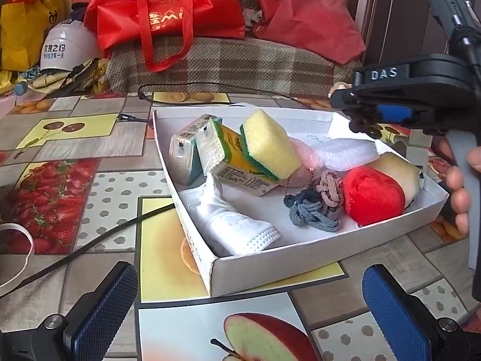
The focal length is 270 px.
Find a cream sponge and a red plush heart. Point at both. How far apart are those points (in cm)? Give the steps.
Cream sponge: pixel (266, 143), depth ≈ 21.2 cm
Red plush heart: pixel (374, 197), depth ≈ 22.2 cm
Gap in the image plane ≈ 10.6 cm
Depth gap = 22.2 - 21.2 = 1.0 cm
Straight-line distance = √(gap in the image plane² + depth gap²) = √(10.6² + 1.0²) = 10.6 cm
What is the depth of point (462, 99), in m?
0.103
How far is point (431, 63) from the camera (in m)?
0.106
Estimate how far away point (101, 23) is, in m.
0.488
